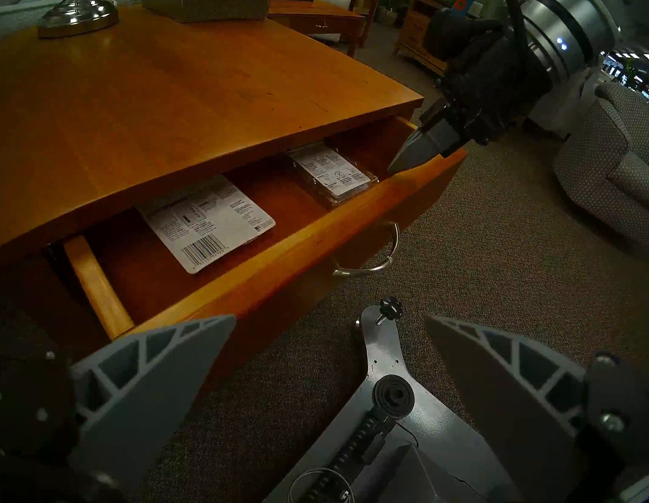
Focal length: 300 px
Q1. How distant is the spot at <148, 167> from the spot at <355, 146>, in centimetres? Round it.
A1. About 36 centimetres, straight-line.

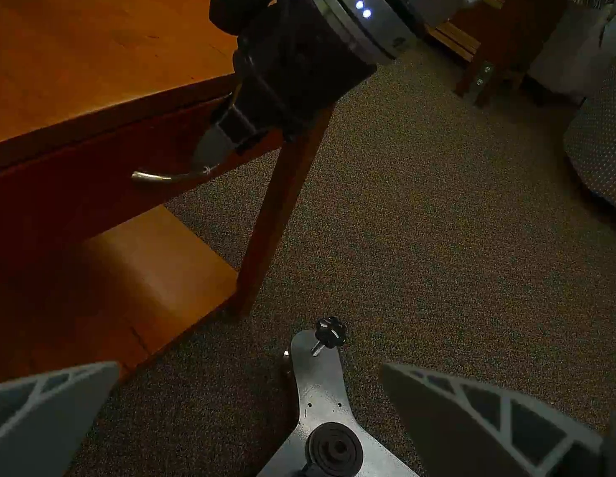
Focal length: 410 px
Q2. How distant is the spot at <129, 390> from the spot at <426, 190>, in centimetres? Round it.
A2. About 120 centimetres, straight-line.

